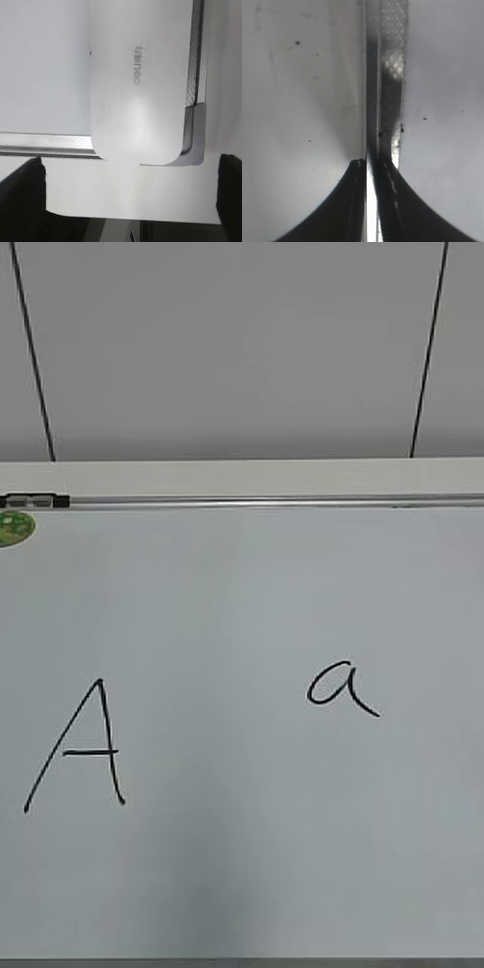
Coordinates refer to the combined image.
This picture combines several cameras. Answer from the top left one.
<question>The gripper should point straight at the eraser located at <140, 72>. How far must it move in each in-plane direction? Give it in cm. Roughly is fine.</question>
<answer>right by 1; up by 2</answer>
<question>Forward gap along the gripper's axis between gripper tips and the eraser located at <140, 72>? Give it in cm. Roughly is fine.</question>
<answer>8</answer>
